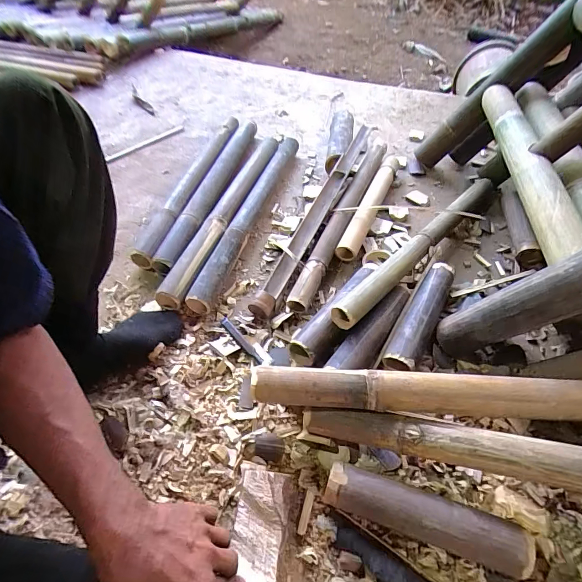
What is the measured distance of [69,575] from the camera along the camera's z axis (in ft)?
1.211

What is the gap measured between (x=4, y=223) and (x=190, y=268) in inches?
17.68

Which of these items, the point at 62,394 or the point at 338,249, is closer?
the point at 62,394

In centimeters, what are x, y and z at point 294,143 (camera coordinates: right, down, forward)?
(1.1, -44.6, 105.6)

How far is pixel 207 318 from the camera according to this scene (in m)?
0.712

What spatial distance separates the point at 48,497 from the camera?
0.515 meters

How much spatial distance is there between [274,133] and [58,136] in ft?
2.799

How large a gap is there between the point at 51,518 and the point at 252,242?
24.41 inches

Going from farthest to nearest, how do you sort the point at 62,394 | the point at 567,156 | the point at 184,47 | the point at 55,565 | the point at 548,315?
the point at 184,47 → the point at 567,156 → the point at 548,315 → the point at 55,565 → the point at 62,394

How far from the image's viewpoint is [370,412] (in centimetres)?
52.7

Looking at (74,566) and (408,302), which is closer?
(74,566)

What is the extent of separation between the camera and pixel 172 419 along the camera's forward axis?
1.919 feet

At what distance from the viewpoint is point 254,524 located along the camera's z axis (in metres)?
0.466

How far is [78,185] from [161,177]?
59.6 centimetres

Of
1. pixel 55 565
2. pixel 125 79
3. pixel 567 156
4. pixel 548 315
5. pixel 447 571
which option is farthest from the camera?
pixel 125 79

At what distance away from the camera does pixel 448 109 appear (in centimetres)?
122.1

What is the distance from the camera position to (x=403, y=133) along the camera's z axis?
113.5 centimetres

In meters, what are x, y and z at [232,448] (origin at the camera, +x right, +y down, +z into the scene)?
(-0.093, 0.251, 0.556)

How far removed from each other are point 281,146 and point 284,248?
1.327 feet

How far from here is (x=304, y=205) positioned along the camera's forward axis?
3.061ft

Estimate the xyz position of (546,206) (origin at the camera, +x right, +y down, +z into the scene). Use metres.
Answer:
(0.411, -0.136, 0.564)

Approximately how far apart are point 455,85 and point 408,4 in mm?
779
